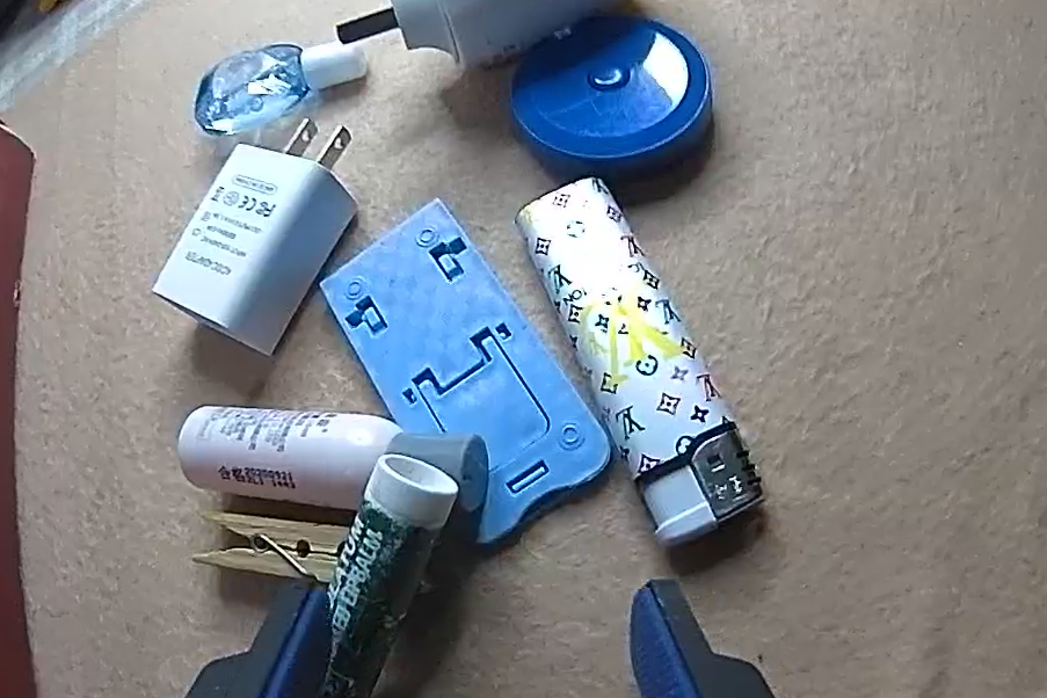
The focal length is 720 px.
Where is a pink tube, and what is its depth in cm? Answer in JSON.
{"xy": [276, 458], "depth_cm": 14.7}
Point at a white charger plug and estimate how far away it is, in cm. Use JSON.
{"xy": [260, 251], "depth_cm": 16.3}
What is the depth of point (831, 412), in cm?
13.6
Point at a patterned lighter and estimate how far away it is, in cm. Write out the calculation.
Pixel: (644, 361)
Edges: (587, 383), (689, 333)
Apparent span = sqrt((689 - 587)^2 + (383 - 333)^2) = 114 px
Actual span: about 2.3 cm
Depth = focal length * actual span / apparent span = 720 * 2.3 / 114 = 14.5 cm
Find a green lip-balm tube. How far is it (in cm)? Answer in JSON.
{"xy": [377, 602], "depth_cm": 12.6}
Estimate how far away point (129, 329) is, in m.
0.199
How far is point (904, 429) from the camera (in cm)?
13.0
